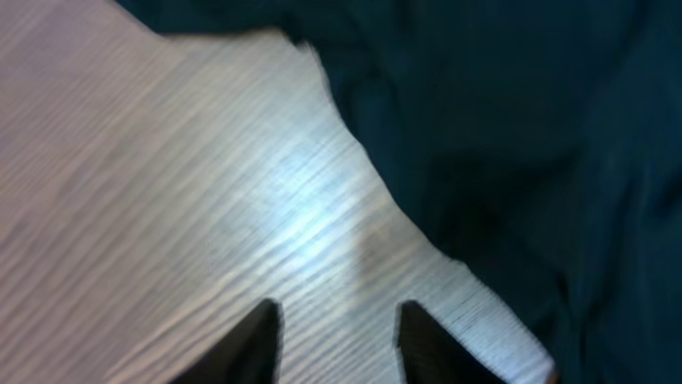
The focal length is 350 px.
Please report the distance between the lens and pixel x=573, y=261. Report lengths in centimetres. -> 19.5 centimetres
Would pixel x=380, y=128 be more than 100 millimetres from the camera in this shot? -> yes
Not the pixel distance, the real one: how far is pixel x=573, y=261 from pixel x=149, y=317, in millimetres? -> 267 millimetres
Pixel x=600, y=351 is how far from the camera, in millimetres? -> 193 millimetres
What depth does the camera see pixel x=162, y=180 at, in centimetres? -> 22.4 centimetres
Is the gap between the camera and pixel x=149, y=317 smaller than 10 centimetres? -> no
